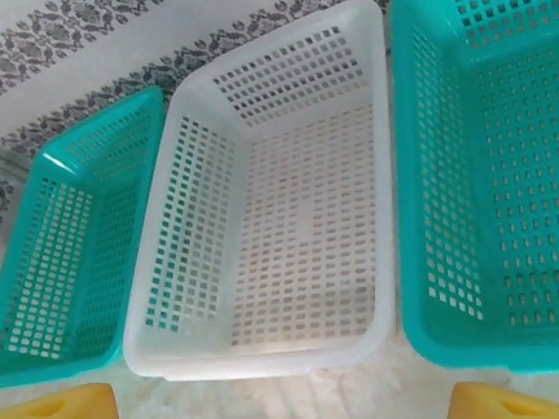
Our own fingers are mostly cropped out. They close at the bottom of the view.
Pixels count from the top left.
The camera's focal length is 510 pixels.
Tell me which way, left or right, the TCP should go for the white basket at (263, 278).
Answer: left
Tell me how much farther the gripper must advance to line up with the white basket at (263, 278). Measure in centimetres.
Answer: 38.8 centimetres
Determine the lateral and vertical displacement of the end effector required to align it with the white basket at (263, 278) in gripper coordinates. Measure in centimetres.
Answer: left by 1.6 centimetres / down by 22.1 centimetres
